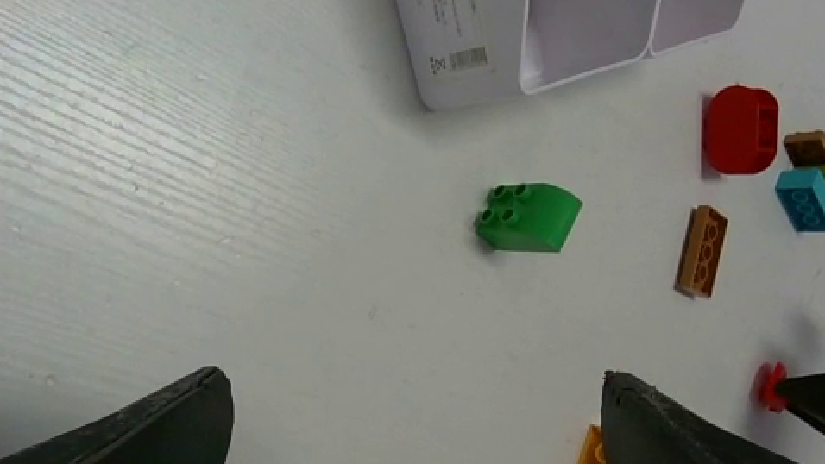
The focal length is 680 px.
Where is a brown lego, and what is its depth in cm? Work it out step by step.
Position in the image: (705, 238)
Endpoints: (692, 296), (711, 210)
Size in the image = √((711 − 692)² + (296 − 210)²) = 88 px
Physical size ≈ 6.8 cm
Depth = focal length × physical size ÷ size in the image = 680 × 6.8 ÷ 88 = 52.5 cm
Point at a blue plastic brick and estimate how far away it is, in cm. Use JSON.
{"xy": [805, 195], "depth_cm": 57.8}
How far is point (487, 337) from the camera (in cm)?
38.7
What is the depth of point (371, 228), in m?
0.331
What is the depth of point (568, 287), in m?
0.427
